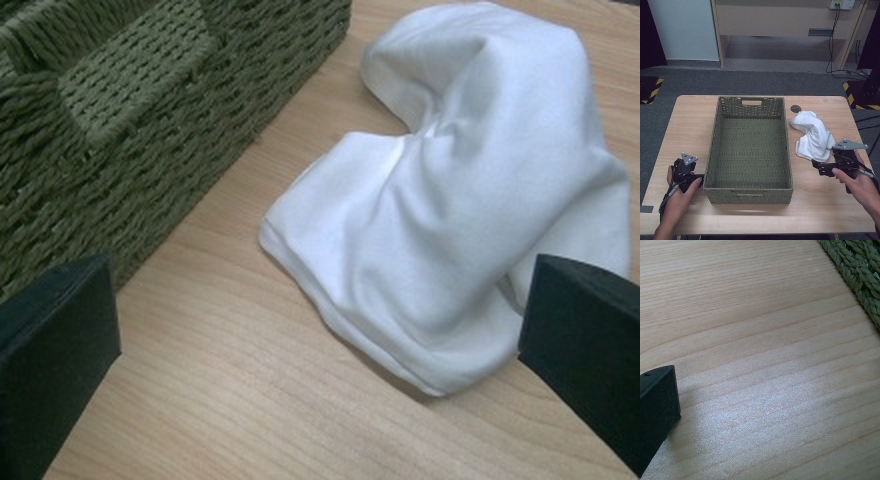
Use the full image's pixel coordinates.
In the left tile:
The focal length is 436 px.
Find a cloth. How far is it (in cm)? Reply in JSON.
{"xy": [458, 200], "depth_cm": 16.4}
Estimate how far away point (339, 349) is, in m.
0.190
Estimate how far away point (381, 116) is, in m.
0.273
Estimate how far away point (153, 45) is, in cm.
31.9
